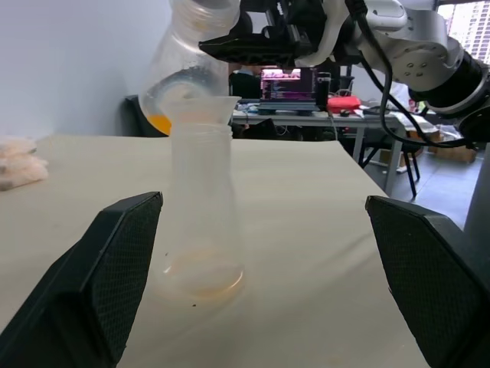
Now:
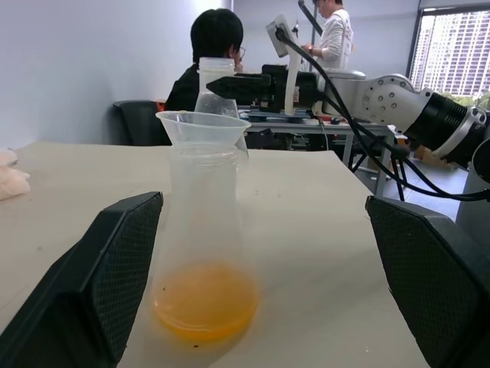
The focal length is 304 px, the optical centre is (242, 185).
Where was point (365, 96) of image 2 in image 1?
moved
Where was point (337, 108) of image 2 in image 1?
moved
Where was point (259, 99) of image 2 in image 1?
moved
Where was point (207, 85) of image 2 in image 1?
moved
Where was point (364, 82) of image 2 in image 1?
moved
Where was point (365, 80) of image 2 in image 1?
moved
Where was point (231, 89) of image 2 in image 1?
moved
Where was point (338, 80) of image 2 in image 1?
moved
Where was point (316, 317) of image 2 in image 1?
[309, 293]
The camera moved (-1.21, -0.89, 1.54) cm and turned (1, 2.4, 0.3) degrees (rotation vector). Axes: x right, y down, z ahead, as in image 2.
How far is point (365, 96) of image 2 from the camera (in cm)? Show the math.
Match in image 1: it moved, so can't triangulate
Depth by eye ≈ 32.4 cm
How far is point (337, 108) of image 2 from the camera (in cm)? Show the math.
Match in image 1: it moved, so can't triangulate
Depth by eye ≈ 33.5 cm
